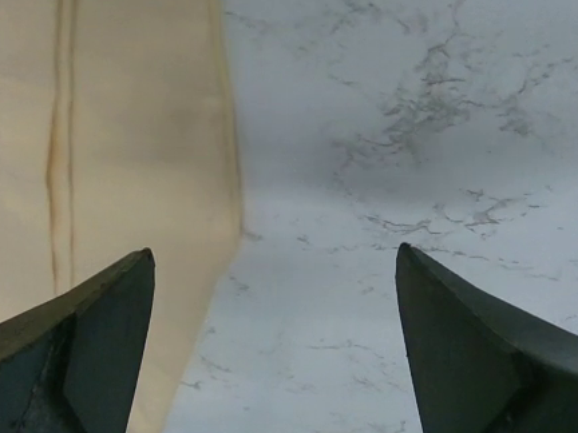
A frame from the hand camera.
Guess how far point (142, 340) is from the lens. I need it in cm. 13.6
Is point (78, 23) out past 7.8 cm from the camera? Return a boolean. true
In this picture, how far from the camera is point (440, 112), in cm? 15.6
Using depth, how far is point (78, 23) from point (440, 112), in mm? 117
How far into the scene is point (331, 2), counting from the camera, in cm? 14.2
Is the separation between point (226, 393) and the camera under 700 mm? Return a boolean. true
